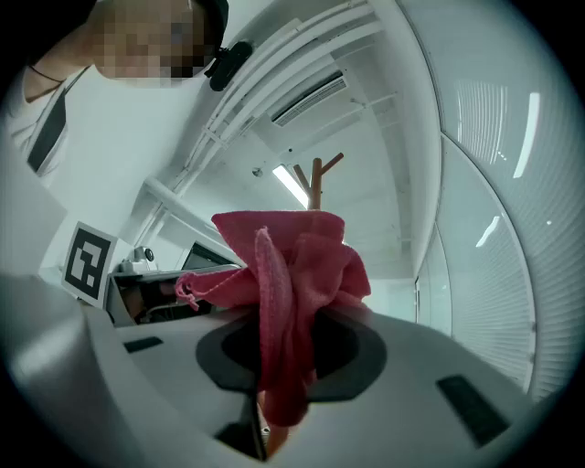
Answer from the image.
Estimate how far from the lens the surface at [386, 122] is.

Along the camera's viewing axis, the surface at [386, 122] is 133 cm out.

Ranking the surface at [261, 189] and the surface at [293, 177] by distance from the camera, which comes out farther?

Of the surface at [261, 189] and the surface at [293, 177], the more distant from the viewpoint is the surface at [261, 189].

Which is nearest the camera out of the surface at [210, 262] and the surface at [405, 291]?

Looking at the surface at [210, 262] and the surface at [405, 291], the camera sits closer to the surface at [210, 262].

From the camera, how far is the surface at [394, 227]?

The distance between the lens and the surface at [394, 227] is 292 cm.

